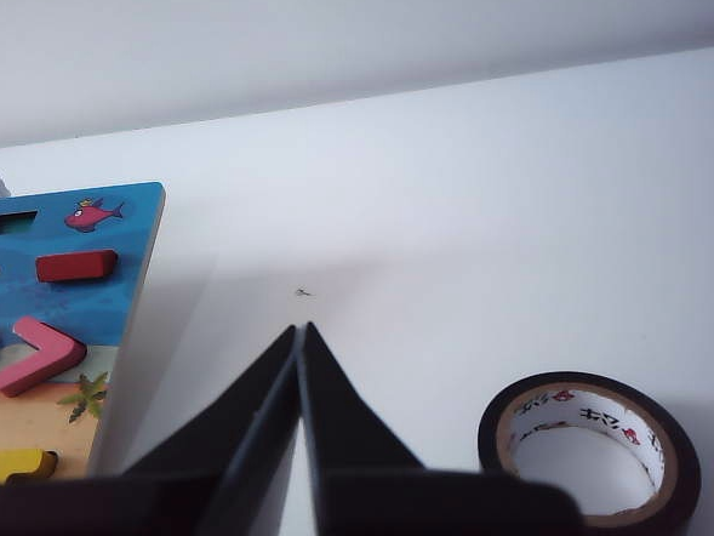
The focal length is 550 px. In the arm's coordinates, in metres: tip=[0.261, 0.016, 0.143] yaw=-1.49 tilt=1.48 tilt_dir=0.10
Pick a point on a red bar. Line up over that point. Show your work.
Red bar: at (74, 266)
Spot straight below the gripper: below the image
Error right in the image ≈ -0.112 m
Error up in the image ≈ 0.103 m
Image right, in the arm's axes = (cos(yaw), sin(yaw)) = (cos(-1.49), sin(-1.49)) = (0.081, -0.997)
Image up, in the arm's axes = (-sin(yaw), cos(yaw)) = (0.997, 0.081)
Move = error right × image right + error up × image up = -0.112 × (0.081, -0.997) + 0.103 × (0.997, 0.081) = (0.094, 0.120) m
Target = tip + move = (0.261, 0.016) + (0.094, 0.120) = (0.355, 0.136) m
Distance to move = √(0.094² + 0.120²) = 0.152 m
Lined up already (within 0.02 m)? 0.152 ≥ 0.02, so no
